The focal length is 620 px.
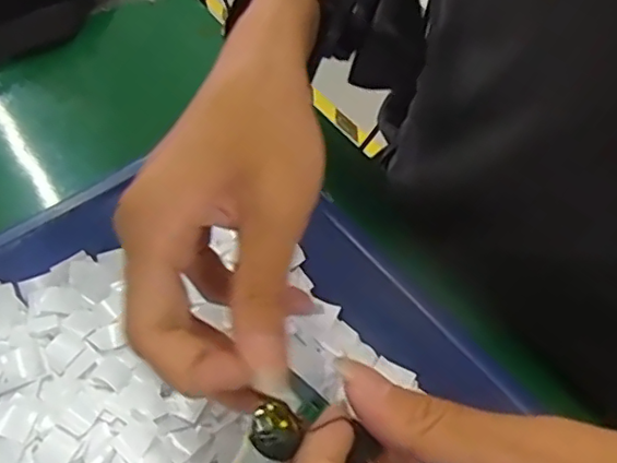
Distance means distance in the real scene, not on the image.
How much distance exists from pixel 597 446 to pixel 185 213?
130mm

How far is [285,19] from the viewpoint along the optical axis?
0.817ft

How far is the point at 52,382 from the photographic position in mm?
289

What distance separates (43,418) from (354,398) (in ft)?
0.51

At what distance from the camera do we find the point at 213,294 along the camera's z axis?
0.26 meters

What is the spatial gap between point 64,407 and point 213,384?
0.10 metres

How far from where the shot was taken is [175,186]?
0.20 meters

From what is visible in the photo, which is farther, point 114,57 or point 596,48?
point 114,57

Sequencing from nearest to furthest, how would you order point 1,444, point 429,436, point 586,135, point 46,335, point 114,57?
point 429,436
point 586,135
point 1,444
point 46,335
point 114,57

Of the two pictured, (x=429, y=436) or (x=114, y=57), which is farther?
(x=114, y=57)

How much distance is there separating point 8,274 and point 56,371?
58 mm

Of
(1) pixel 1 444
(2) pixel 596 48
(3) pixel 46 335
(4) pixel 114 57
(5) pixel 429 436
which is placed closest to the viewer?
(5) pixel 429 436

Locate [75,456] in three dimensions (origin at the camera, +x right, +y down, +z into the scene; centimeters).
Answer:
(-9.8, 9.5, 25.8)

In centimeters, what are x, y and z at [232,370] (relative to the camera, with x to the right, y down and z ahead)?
(-2.6, 4.6, 20.7)

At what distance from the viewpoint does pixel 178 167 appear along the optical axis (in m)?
0.20

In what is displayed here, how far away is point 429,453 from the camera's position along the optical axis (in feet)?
0.60

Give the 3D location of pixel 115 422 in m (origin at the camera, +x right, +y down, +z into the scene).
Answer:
(-0.086, 0.085, 0.273)

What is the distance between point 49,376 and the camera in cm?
29.0

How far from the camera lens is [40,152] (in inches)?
14.96

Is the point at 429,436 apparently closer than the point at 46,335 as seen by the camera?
Yes

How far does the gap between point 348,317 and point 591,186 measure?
132 millimetres

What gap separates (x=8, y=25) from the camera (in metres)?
0.42

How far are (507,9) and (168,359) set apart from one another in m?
0.17
